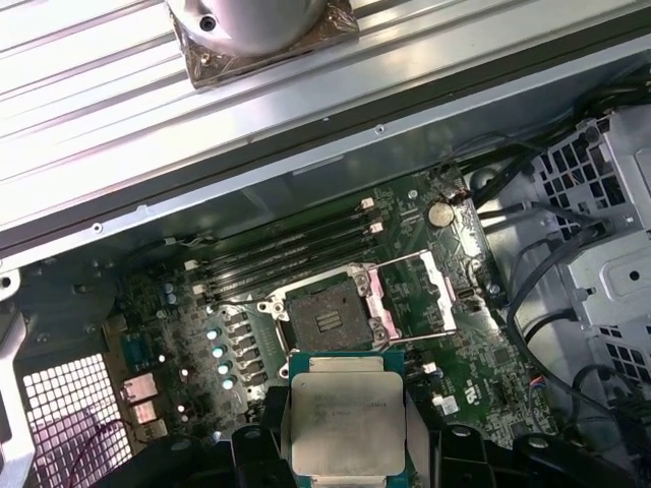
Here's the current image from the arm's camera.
Any idea how far the cpu @ 346,421 is from the surface at 420,411 in mm? Number only.
=> 33
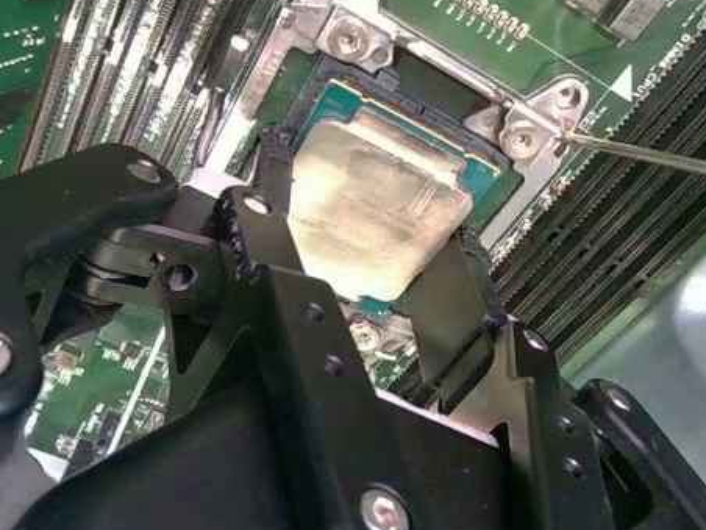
Any idea how far the surface at 149,216 is from the cpu @ 375,204 in mm? Number only.
=> 59
